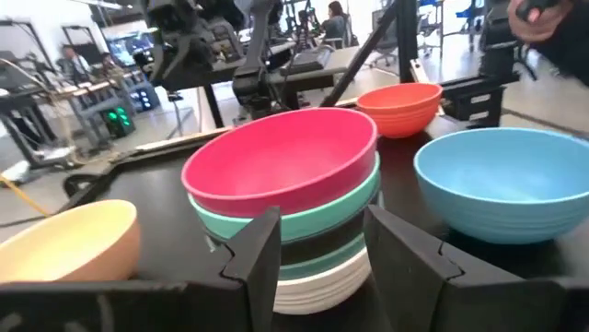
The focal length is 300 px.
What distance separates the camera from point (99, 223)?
37.1 cm

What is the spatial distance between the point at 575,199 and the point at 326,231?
0.606 ft

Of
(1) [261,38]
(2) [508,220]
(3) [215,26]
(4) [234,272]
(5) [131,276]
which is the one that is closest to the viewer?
(4) [234,272]

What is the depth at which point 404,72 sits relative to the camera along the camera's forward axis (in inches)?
27.88

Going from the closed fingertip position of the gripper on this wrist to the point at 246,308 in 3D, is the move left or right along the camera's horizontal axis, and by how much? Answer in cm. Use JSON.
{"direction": "left", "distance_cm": 2.0}

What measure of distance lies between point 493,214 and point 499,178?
0.406 feet

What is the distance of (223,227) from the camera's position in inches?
7.23

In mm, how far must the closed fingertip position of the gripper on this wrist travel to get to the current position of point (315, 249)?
80

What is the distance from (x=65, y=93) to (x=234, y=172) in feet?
15.293

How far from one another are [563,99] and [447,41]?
2.678 m

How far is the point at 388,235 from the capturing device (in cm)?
8.3

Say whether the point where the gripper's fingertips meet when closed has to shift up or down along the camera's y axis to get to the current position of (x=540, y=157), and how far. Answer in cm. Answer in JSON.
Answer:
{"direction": "up", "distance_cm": 3.1}

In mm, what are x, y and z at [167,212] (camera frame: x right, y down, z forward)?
(-207, 70, 472)

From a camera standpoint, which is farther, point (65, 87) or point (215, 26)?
point (65, 87)

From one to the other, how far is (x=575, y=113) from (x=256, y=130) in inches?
122.58

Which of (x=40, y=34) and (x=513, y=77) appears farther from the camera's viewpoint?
(x=40, y=34)

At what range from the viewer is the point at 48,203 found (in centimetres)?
290.9

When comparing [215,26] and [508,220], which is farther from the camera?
[215,26]

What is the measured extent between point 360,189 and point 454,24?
5749mm

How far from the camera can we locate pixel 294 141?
29.8 cm

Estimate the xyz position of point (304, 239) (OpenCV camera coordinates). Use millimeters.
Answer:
(4, 42, 179)

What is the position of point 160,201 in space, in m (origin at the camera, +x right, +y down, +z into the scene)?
(-0.236, 0.057, 0.513)

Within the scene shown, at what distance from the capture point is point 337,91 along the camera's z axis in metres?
0.734

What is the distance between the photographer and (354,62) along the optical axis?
2.300 ft

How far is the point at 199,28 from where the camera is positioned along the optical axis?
0.449 metres

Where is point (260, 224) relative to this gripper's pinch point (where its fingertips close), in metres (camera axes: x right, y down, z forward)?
(-0.021, -0.003, -0.022)

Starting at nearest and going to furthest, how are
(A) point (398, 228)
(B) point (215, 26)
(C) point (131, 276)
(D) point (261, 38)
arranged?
(A) point (398, 228) < (C) point (131, 276) < (B) point (215, 26) < (D) point (261, 38)
